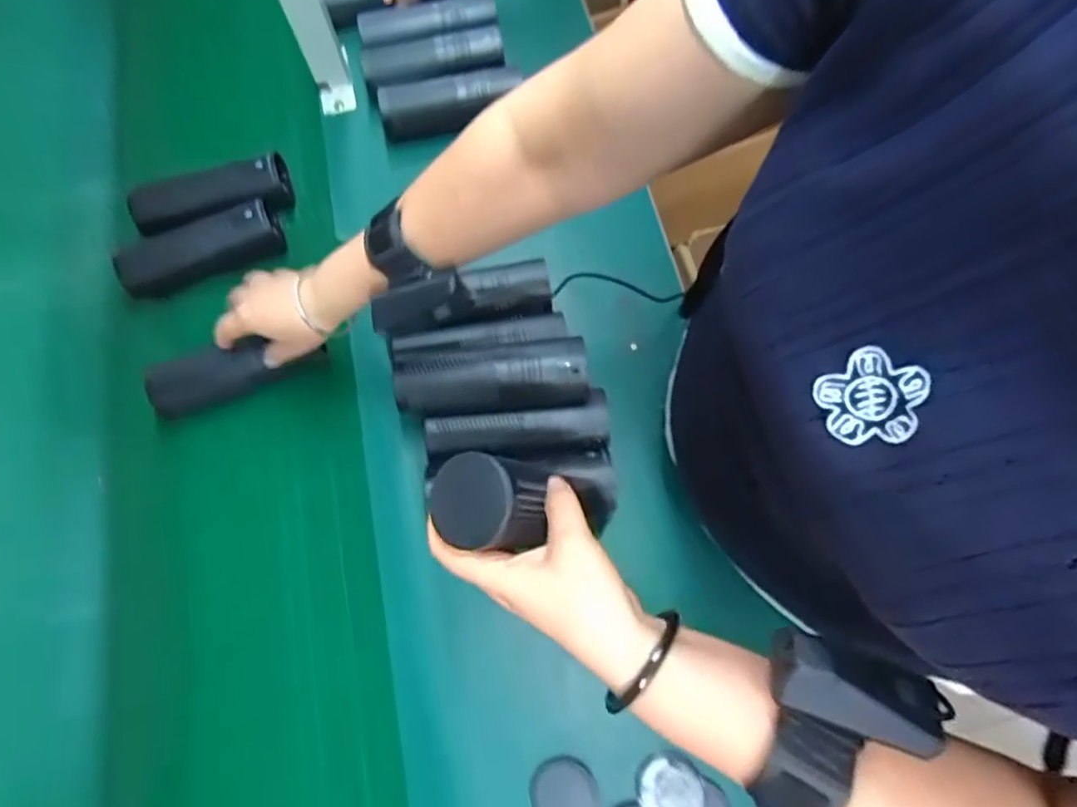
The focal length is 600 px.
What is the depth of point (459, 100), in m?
0.663
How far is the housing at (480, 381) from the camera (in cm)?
52.6
